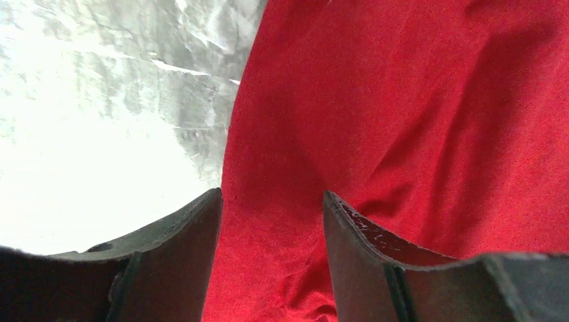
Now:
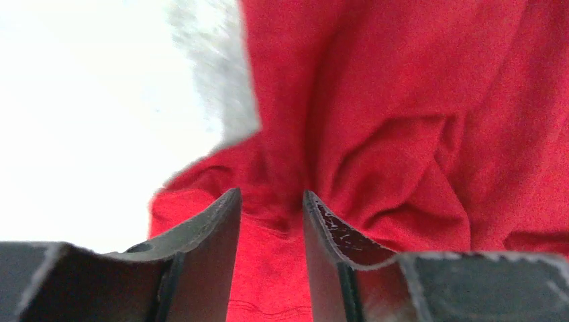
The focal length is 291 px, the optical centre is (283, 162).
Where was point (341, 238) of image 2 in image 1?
on the gripper
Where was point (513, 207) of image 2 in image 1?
hidden
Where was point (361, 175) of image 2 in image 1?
hidden
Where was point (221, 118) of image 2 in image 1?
hidden
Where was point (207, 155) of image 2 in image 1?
hidden
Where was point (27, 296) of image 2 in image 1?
on the gripper
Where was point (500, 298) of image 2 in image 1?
on the gripper
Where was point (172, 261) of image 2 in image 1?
on the gripper
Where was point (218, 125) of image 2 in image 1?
hidden
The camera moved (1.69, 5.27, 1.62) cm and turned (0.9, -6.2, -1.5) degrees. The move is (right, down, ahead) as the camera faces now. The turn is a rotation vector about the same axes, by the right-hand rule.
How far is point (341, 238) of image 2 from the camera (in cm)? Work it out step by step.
Match in image 1: it moves with the camera, so can't triangulate
Depth ≈ 8.5 cm
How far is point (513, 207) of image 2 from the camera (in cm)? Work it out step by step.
Match in image 1: hidden, so can't triangulate
Depth ≈ 18.0 cm
